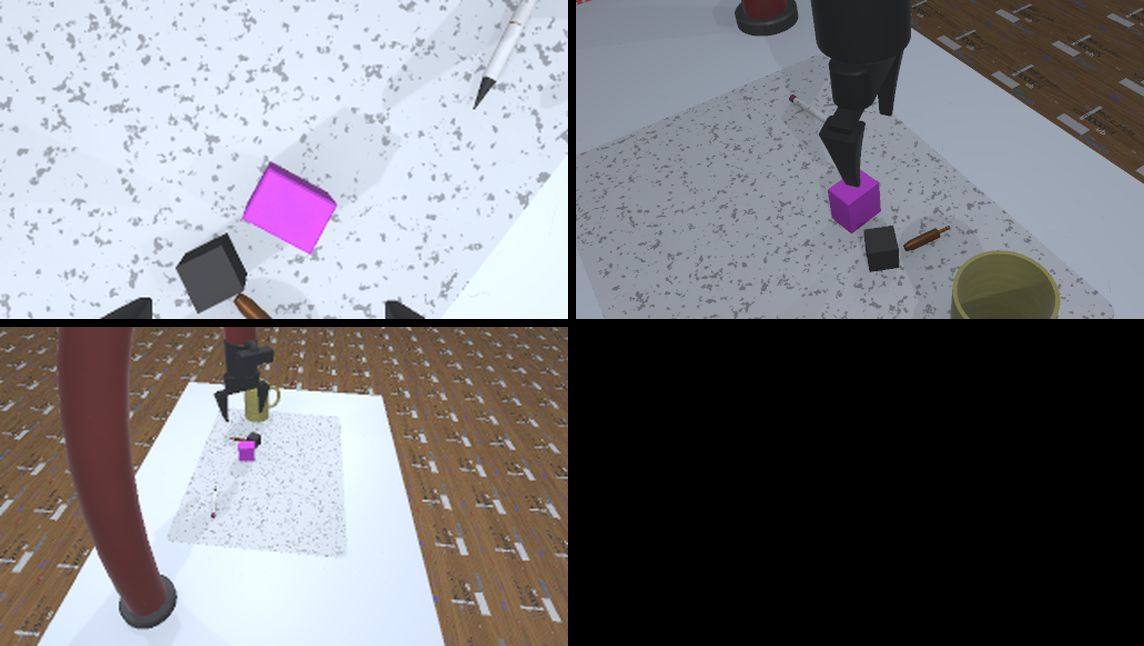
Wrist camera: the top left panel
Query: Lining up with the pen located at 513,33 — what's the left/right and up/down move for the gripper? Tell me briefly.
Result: You'd go 0.141 meters to the right and 0.120 meters up.
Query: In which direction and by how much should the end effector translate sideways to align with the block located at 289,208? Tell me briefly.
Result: It comes to 0.008 meters to the right.
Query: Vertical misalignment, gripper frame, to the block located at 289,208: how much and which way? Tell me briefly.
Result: A correction of 0.024 meters up.
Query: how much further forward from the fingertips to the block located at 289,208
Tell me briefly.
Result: I'd say 0.063 meters.
